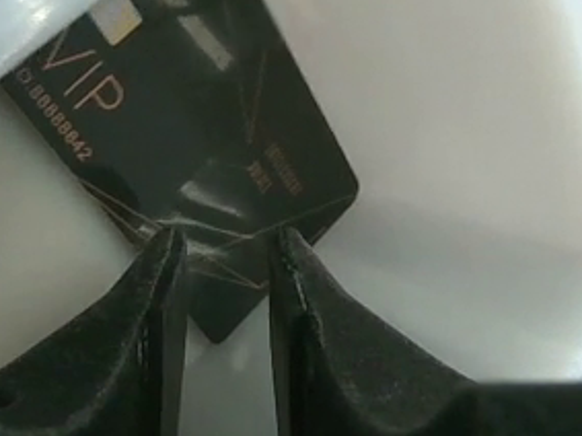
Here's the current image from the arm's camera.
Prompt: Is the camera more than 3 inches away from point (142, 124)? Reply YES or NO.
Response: YES

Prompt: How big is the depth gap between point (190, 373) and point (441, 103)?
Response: 1.0 inches

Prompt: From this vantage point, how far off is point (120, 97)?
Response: 6.3 inches

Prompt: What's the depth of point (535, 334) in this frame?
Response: 6.1 inches

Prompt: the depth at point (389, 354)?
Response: 3.5 inches

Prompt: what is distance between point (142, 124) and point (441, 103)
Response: 2.4 inches

